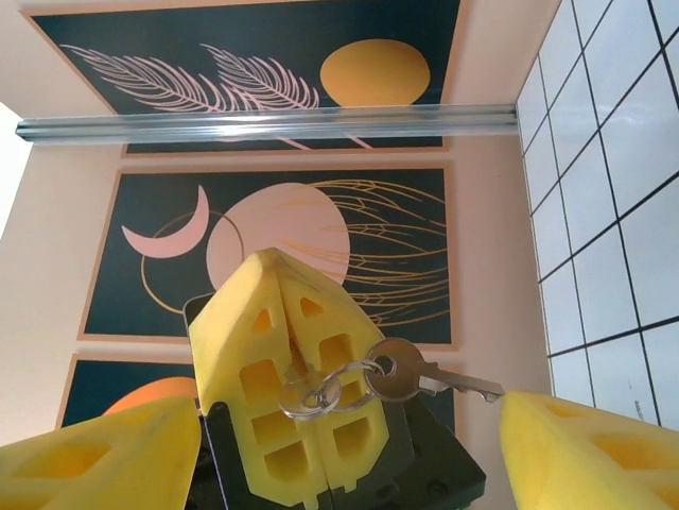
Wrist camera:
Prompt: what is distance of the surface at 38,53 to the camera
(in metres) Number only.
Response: 0.665

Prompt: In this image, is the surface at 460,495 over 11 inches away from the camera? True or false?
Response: False

